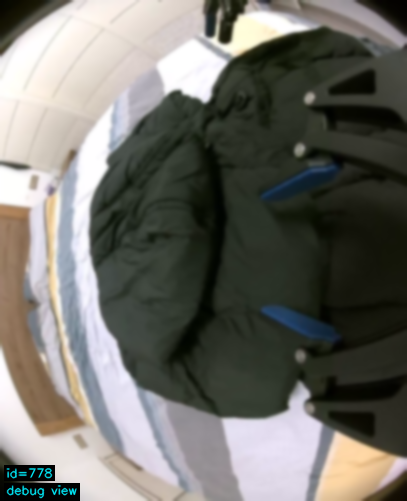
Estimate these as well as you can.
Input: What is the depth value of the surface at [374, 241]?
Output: Looks like 0.113 meters.
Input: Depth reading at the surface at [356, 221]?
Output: The camera is 0.123 meters from the surface at [356, 221].
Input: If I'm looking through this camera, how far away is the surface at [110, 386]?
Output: Roughly 0.460 meters.
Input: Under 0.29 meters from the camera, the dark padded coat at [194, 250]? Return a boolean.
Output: true
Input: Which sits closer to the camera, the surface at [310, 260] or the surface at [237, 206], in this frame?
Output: the surface at [310, 260]
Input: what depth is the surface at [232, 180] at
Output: About 0.170 meters.
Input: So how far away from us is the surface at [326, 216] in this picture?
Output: Its depth is about 0.138 meters.
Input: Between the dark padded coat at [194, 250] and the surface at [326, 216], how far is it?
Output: Roughly 0.114 meters.
